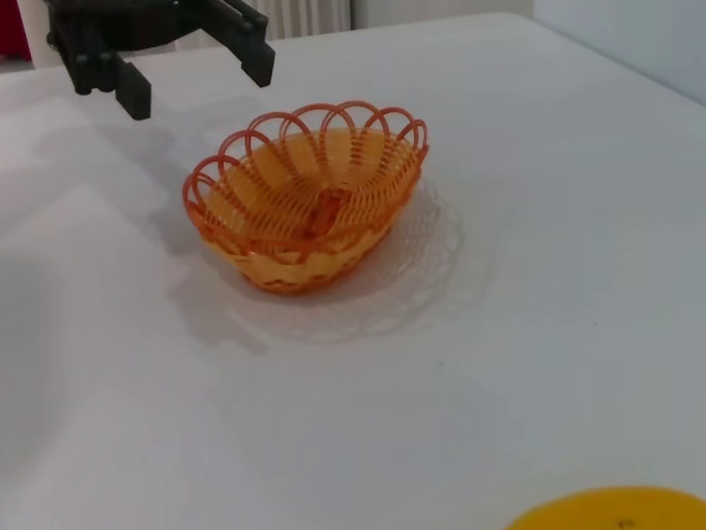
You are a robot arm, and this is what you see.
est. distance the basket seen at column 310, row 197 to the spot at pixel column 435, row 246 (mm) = 84
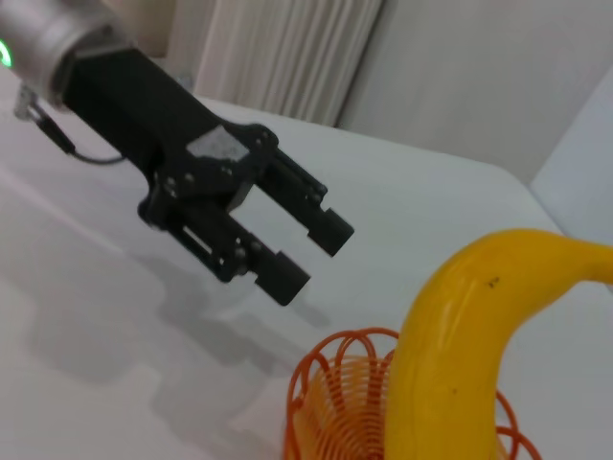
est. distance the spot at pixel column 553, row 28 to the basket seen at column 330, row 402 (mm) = 897
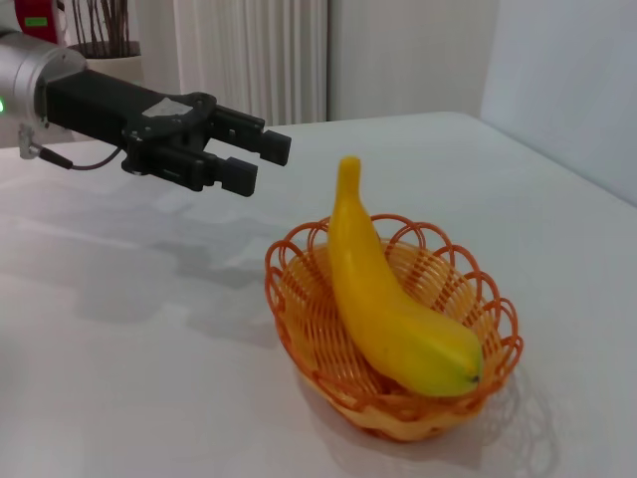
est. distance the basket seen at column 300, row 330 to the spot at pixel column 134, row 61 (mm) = 1744
